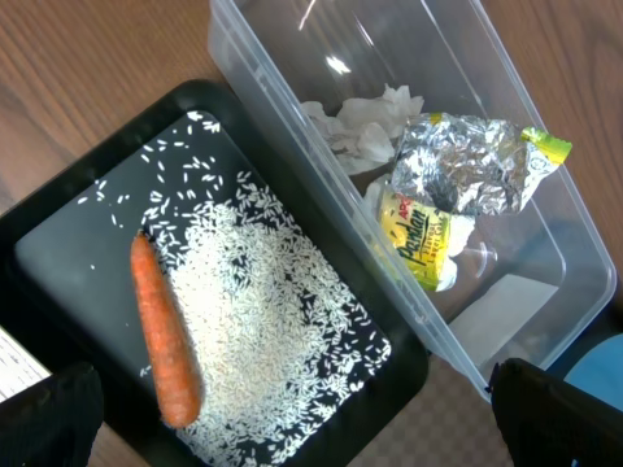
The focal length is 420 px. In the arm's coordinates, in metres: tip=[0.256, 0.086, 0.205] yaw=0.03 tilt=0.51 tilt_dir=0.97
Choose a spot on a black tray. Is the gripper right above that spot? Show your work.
Black tray: pixel (49, 318)
Going straight down, the gripper lands at: (196, 267)
Error right in the image ≈ -0.093 m
Error up in the image ≈ -0.031 m
Image right, in the arm's axes = (cos(yaw), sin(yaw)) = (cos(0.03), sin(0.03)) = (1.000, 0.030)
Image up, in the arm's axes = (-sin(yaw), cos(yaw)) = (-0.030, 1.000)
Move = error right · image right + error up · image up = -0.093 · (1.000, 0.030) + (-0.031) · (-0.030, 1.000) = (-0.092, -0.034) m
Target = tip + move = (0.256, 0.086) + (-0.092, -0.034) = (0.164, 0.052) m
Distance to move = √((-0.092)² + (-0.034)²) = 0.098 m
Lined up (within 0.02 m)? 0.098 ≥ 0.02, so no
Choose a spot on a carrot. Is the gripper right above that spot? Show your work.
Carrot: pixel (165, 335)
Going straight down, the gripper lands at: (196, 267)
Error right in the image ≈ -0.021 m
Error up in the image ≈ -0.041 m
Image right, in the arm's axes = (cos(yaw), sin(yaw)) = (cos(0.03), sin(0.03)) = (1.000, 0.030)
Image up, in the arm's axes = (-sin(yaw), cos(yaw)) = (-0.030, 1.000)
Move = error right · image right + error up · image up = -0.021 · (1.000, 0.030) + (-0.041) · (-0.030, 1.000) = (-0.020, -0.042) m
Target = tip + move = (0.256, 0.086) + (-0.020, -0.042) = (0.236, 0.044) m
Distance to move = √((-0.020)² + (-0.042)²) = 0.047 m
Lined up (within 0.02 m)? 0.047 ≥ 0.02, so no
